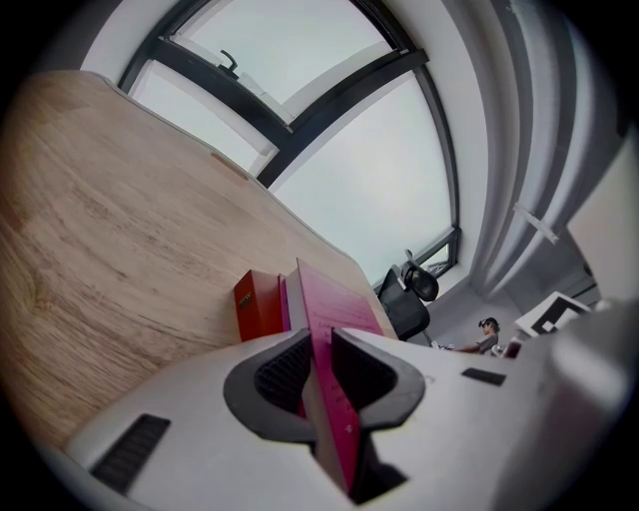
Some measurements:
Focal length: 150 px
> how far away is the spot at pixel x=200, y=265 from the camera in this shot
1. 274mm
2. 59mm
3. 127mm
3
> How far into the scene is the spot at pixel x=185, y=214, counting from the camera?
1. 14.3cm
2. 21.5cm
1
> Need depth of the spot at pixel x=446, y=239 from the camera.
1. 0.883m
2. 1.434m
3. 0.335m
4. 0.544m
2
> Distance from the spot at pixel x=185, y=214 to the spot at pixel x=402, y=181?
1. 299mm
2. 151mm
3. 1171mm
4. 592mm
3
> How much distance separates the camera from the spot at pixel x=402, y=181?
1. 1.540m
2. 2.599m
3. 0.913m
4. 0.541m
3
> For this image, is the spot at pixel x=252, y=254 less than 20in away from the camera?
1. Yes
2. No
1
